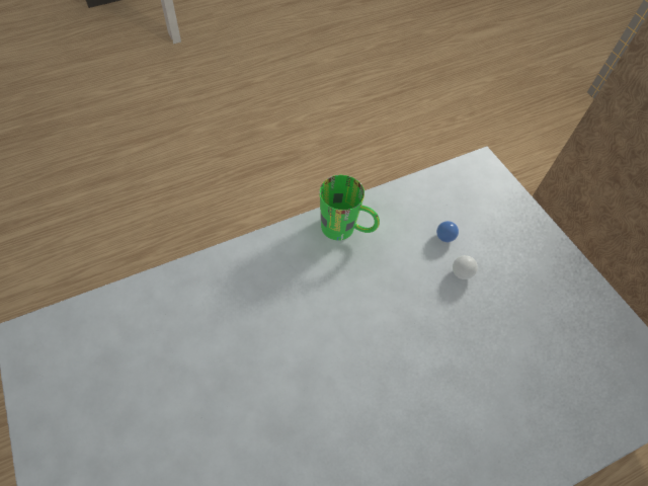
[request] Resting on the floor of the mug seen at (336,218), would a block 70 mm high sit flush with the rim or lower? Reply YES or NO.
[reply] YES
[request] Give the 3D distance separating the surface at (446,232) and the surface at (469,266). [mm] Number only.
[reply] 81
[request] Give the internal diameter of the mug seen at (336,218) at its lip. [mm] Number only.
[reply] 77
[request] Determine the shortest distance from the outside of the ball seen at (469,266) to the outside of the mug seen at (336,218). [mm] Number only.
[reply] 147
